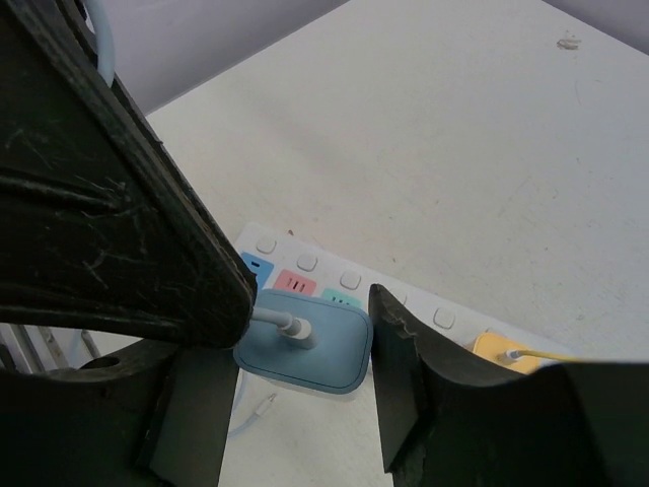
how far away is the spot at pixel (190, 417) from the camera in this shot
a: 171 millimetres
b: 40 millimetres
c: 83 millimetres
c
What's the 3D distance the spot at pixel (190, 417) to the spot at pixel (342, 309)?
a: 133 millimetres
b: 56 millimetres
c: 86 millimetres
b
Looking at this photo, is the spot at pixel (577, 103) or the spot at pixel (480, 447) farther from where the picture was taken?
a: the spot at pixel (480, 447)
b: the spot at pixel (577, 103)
b
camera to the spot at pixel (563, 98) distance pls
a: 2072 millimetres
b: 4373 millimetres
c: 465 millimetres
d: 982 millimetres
c
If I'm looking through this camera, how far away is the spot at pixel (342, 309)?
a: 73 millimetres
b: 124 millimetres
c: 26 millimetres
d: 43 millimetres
b
